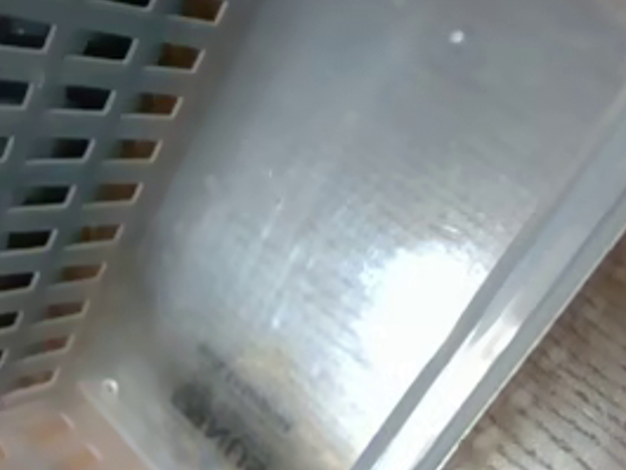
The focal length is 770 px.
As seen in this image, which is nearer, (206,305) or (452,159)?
(452,159)

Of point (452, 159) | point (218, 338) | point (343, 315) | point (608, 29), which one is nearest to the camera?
point (608, 29)

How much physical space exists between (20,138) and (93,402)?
10.1 centimetres

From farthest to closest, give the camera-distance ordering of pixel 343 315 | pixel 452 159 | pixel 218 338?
pixel 218 338 → pixel 343 315 → pixel 452 159

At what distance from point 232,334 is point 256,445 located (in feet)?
0.104

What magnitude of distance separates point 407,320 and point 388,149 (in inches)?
1.61

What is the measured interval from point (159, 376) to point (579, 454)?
0.125 meters

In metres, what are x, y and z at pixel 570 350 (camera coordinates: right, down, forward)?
(0.057, 0.026, 0.162)

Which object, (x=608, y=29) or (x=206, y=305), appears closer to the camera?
(x=608, y=29)

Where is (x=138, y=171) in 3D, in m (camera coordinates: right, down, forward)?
(-0.044, -0.016, 0.210)

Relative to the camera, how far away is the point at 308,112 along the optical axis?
0.194 meters

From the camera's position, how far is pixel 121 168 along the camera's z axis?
20.6 centimetres

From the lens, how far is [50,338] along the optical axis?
23.1cm

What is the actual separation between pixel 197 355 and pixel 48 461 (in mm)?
54

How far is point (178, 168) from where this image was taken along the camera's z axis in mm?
218

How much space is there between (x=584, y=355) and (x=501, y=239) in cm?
3.2

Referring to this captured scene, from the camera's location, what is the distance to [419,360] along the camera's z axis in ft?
0.600

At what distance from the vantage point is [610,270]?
155mm

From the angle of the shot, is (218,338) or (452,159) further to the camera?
(218,338)

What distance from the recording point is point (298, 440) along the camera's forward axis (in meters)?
0.208

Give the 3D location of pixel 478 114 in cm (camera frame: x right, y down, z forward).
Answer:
(3.7, -2.7, 16.9)

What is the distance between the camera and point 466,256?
0.173 m

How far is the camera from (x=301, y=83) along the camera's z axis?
0.194 metres
